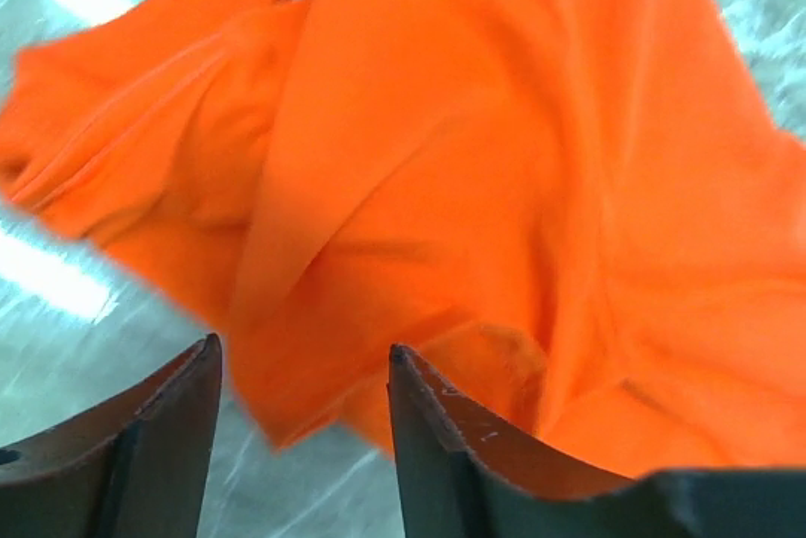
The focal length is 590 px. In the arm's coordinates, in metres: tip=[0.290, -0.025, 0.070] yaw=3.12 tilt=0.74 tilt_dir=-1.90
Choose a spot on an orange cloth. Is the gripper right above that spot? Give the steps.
Orange cloth: pixel (499, 154)
Going straight down, the gripper lands at: (272, 313)
Offset right in the picture ≈ 0.079 m
Offset up in the picture ≈ 0.054 m
Picture right, in the arm's axes = (cos(yaw), sin(yaw)) = (cos(3.12), sin(3.12)) = (-1.000, 0.022)
Picture up, in the arm's axes = (-sin(yaw), cos(yaw)) = (-0.022, -1.000)
Move = offset right × picture right + offset up × picture up = 0.079 × (-1.000, 0.022) + 0.054 × (-0.022, -1.000) = (-0.080, -0.052) m
Goal = tip + move = (0.290, -0.025) + (-0.080, -0.052) = (0.210, -0.077) m
Distance to move = √((-0.080)² + (-0.052)²) = 0.095 m
Lined up (within 0.02 m)? 0.095 ≥ 0.02, so no
